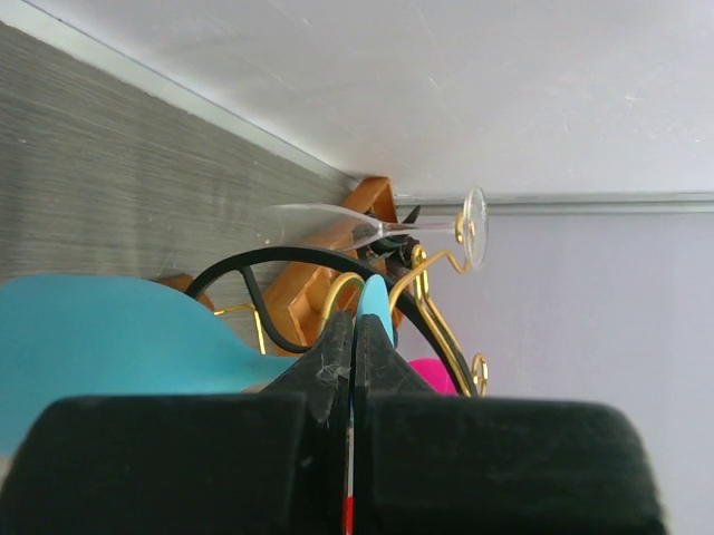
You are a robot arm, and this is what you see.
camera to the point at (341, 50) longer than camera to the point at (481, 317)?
nope
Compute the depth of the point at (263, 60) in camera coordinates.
about 37 cm
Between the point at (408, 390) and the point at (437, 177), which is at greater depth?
the point at (437, 177)
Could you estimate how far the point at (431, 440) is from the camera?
about 3 cm
